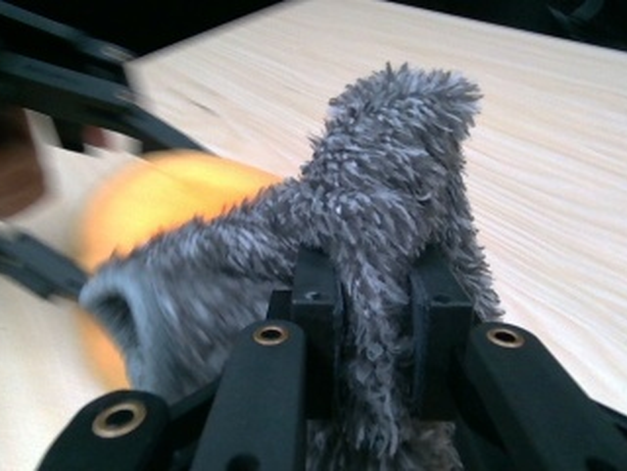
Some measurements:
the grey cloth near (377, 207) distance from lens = 8.6 centimetres
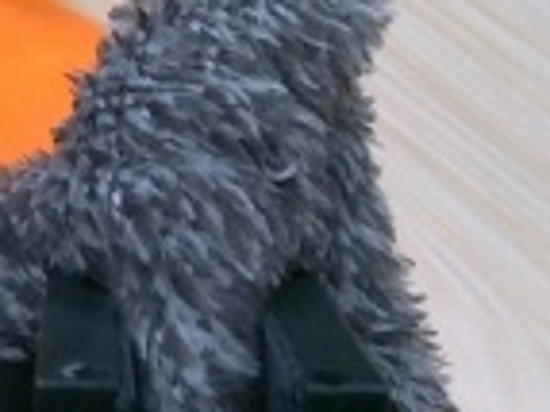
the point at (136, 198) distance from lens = 8.2 centimetres
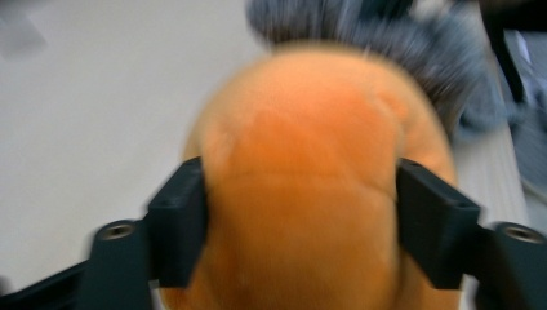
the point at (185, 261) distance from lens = 7.0 centimetres
